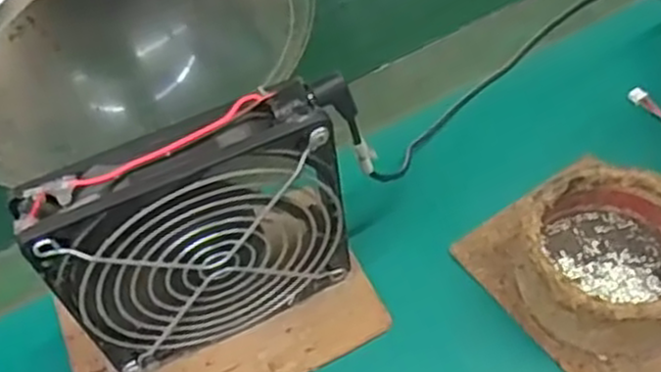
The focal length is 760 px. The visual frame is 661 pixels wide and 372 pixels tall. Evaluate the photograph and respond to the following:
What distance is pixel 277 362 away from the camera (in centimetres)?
35.6

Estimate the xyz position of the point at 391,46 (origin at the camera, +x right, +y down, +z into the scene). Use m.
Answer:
(0.039, -0.090, 0.488)

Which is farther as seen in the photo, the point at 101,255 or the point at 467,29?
the point at 467,29

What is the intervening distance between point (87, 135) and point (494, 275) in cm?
21.7

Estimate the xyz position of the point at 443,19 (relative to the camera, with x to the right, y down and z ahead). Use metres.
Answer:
(0.074, -0.109, 0.497)

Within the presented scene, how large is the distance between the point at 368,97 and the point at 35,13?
0.190 meters

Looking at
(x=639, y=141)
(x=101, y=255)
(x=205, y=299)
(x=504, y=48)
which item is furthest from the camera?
(x=504, y=48)

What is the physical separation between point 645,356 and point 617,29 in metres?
0.217

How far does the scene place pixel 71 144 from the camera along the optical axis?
0.395 meters

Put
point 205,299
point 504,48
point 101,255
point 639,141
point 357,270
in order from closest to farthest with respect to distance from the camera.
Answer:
1. point 101,255
2. point 205,299
3. point 357,270
4. point 639,141
5. point 504,48

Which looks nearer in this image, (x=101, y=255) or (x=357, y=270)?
(x=101, y=255)

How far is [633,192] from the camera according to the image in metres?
0.366

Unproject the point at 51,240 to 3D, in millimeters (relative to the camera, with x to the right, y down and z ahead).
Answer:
(-98, 19, 268)

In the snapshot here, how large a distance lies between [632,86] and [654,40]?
4.2 cm

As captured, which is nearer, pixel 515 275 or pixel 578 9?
pixel 515 275

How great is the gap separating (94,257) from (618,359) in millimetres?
232

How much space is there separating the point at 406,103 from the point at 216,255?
0.187 metres

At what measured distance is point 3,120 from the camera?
0.357m

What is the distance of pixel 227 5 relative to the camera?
0.394 m

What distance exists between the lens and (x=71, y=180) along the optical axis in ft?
0.911

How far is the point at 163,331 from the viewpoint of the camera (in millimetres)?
334

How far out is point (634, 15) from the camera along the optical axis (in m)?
0.470

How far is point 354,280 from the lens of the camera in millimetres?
378
